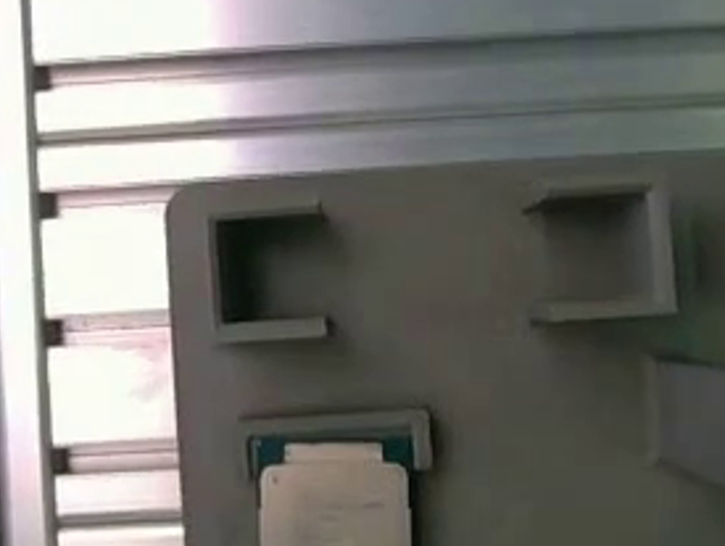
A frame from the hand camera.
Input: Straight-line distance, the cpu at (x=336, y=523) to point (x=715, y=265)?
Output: Roughly 0.139 metres in a straight line.
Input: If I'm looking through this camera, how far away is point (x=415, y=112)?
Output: The camera is 0.327 metres from point (x=415, y=112).
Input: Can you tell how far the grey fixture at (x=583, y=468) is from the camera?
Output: Approximately 0.318 metres.
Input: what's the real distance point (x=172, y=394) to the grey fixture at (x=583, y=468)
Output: Around 0.127 metres.
